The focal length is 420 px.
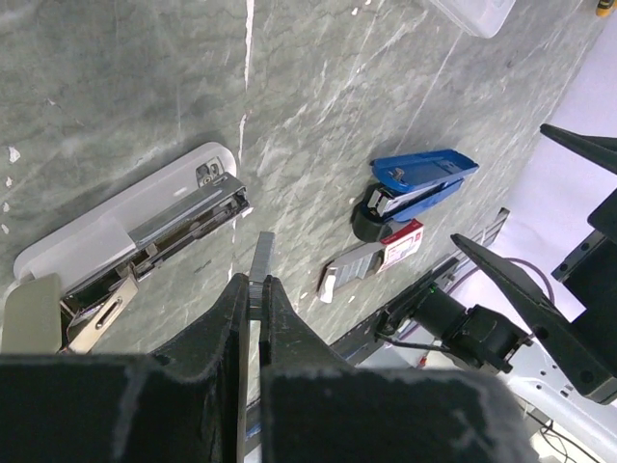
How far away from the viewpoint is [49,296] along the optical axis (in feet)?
0.458

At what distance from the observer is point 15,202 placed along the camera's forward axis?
0.473 feet

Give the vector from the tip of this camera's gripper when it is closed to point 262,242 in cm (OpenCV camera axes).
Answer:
(0.0, -1.4, 1.2)

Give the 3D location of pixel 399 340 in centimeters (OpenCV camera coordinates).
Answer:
(13.9, 16.9, 65.2)

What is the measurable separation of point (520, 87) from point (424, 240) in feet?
0.653

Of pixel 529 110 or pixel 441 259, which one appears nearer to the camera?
pixel 529 110

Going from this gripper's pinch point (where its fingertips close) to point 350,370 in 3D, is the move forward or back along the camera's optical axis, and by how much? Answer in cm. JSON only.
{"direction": "back", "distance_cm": 11.4}

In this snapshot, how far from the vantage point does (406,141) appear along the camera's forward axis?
0.343m

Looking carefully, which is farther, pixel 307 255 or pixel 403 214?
pixel 403 214

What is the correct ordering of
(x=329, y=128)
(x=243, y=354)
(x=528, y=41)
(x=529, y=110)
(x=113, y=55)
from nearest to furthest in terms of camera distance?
(x=243, y=354) → (x=113, y=55) → (x=329, y=128) → (x=528, y=41) → (x=529, y=110)

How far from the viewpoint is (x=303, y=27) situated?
0.652 feet

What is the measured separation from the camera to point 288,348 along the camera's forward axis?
0.082 meters

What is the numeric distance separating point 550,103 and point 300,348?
2.122ft

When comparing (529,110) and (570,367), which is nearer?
(570,367)

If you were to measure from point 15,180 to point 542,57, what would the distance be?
511 millimetres

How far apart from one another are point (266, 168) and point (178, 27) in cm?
9.6

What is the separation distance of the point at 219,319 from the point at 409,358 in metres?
0.860

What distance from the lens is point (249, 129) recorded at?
21.0 cm

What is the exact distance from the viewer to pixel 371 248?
396 mm

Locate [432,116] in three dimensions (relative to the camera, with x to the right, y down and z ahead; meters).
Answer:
(0.101, -0.095, 0.351)

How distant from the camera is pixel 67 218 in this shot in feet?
0.536

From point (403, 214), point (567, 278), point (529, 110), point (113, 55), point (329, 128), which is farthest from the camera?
point (529, 110)

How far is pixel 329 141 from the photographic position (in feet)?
0.873

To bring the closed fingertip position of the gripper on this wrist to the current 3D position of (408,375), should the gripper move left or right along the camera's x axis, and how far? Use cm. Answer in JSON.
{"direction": "right", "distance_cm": 2.6}

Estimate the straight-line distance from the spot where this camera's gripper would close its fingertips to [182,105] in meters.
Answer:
0.084

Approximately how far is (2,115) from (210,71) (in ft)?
0.266

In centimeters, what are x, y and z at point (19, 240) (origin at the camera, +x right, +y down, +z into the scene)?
(-11.2, 0.4, 15.3)
